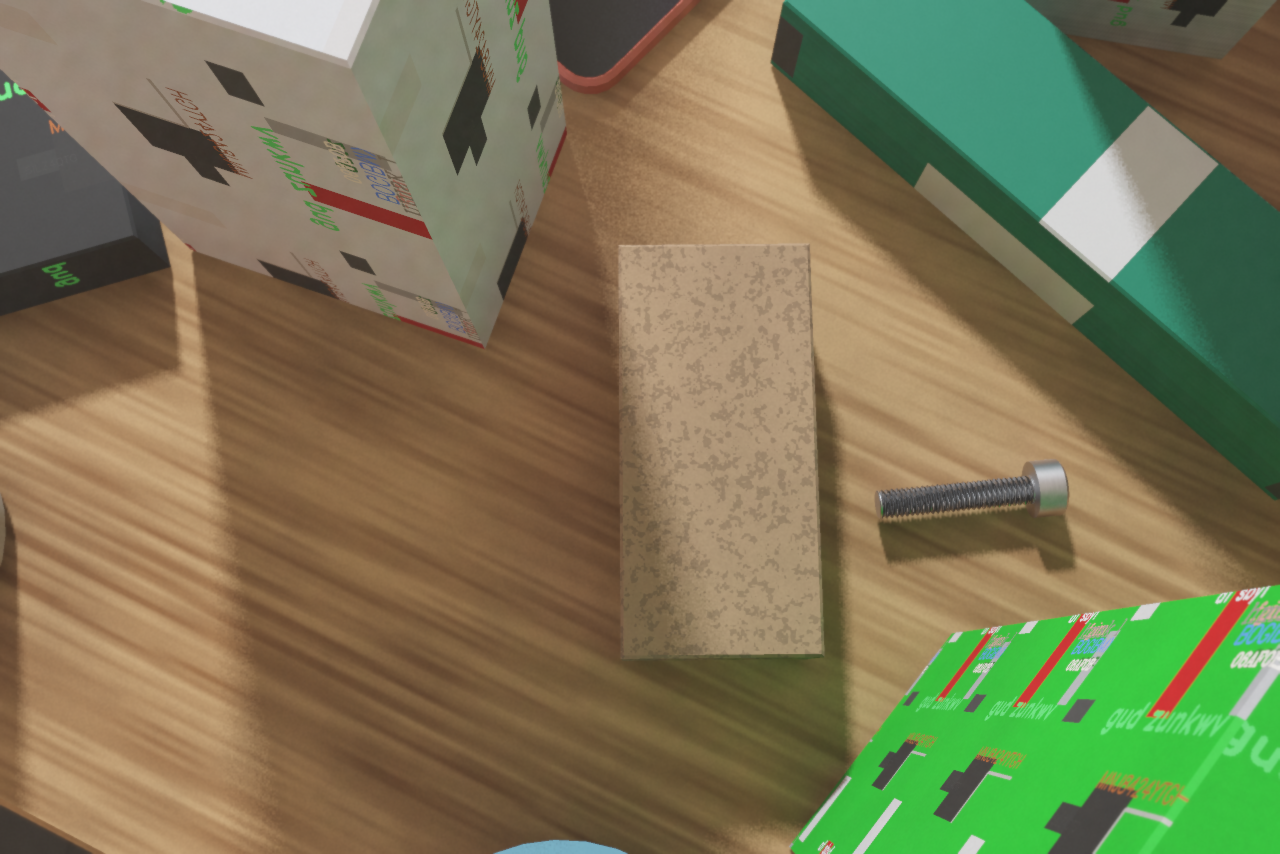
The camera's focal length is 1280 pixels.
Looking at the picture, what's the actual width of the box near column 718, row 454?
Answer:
approx. 4.9 centimeters
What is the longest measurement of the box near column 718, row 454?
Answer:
approx. 10.4 centimeters
